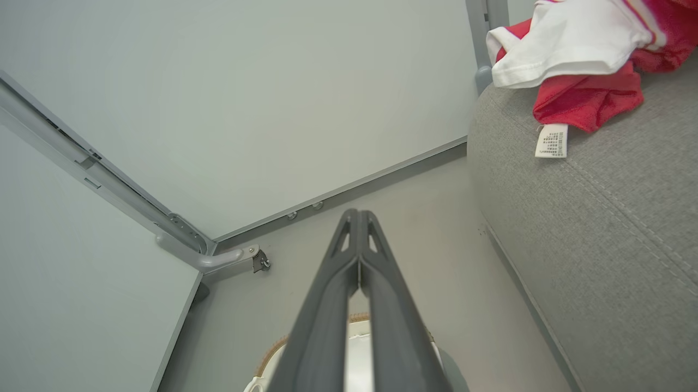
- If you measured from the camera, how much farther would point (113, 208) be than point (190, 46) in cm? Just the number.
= 12.2
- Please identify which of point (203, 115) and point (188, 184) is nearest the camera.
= point (203, 115)
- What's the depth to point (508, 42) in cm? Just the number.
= 30.4
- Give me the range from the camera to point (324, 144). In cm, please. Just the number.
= 70.3
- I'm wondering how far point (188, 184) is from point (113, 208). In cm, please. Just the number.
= 18.6
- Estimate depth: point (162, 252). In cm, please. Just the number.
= 74.2
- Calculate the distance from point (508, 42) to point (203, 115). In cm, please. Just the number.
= 63.8
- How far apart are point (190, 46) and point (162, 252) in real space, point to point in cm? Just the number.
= 53.1
